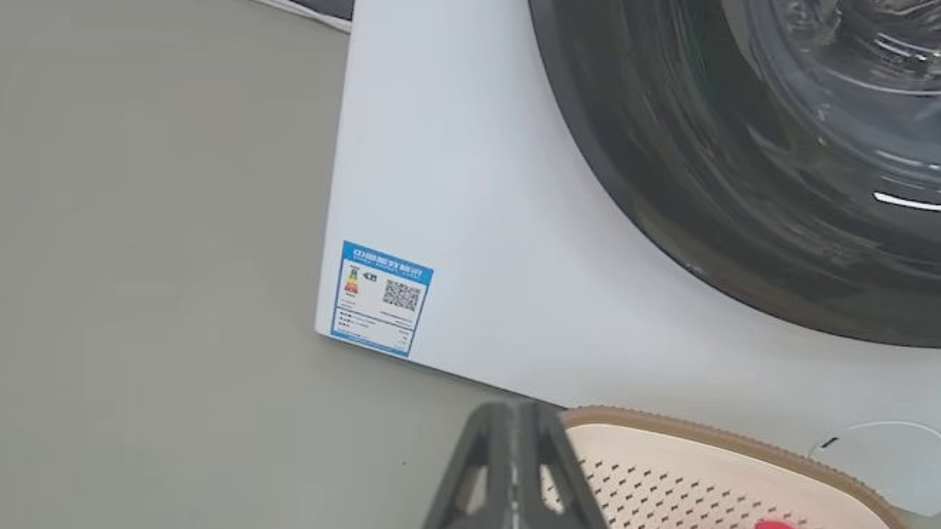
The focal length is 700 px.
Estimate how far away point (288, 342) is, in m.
0.593
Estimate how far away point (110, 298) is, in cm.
57.4
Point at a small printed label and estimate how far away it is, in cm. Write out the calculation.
Pixel: (384, 284)
Edges: (336, 288), (421, 313)
Size in pixels = sqrt((421 - 336)^2 + (313 - 288)^2) = 89 px
True size: about 6.8 cm
Depth = focal length * true size / size in pixels = 700 * 6.8 / 89 = 53.5 cm
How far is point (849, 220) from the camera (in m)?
0.397
